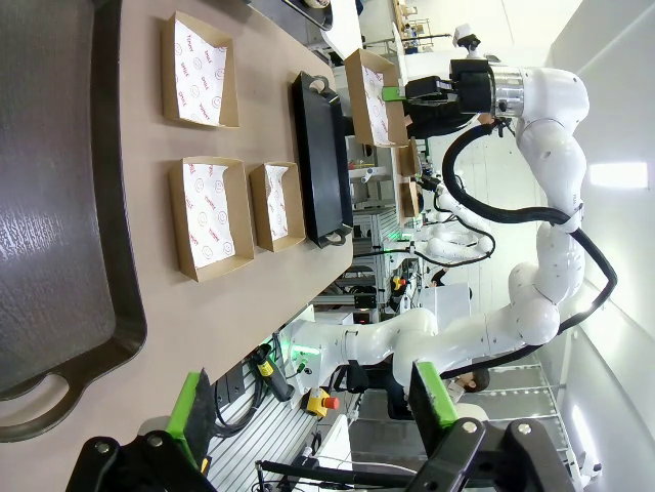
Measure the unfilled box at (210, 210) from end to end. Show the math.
Real span ≈ 15.4 cm
Edge pixels: (204, 157), (219, 275)
Apparent span = √((219 − 204)² + (275 − 157)²) = 119 px
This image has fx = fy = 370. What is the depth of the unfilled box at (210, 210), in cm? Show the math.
Distance from the camera = focal length × real span / apparent span = 370 × 15.4 / 119 = 47.9 cm
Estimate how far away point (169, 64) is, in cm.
38.4
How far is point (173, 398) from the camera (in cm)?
38.9
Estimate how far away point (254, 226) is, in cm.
59.6
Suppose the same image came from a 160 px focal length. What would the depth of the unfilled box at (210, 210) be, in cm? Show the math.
Distance from the camera = focal length × real span / apparent span = 160 × 15.4 / 119 = 20.7 cm
